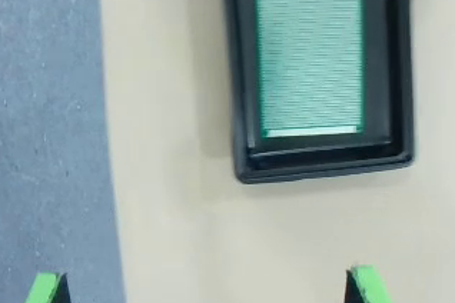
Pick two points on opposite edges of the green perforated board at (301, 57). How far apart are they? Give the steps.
Physical span ~ 8.0 cm
Edges: (259, 59), (362, 56)
Span in pixels = sqrt((362 - 259)**2 + (59 - 56)**2) = 103 px
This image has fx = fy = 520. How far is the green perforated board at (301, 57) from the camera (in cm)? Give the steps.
Distance from the camera = focal length * physical span / span in pixels = 520 * 8.0 / 103 = 40.4 cm
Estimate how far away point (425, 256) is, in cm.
42.1
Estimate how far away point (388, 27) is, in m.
0.373
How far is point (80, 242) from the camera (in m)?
1.406
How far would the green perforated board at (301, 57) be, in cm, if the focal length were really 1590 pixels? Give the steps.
Distance from the camera = focal length * physical span / span in pixels = 1590 * 8.0 / 103 = 123.5 cm
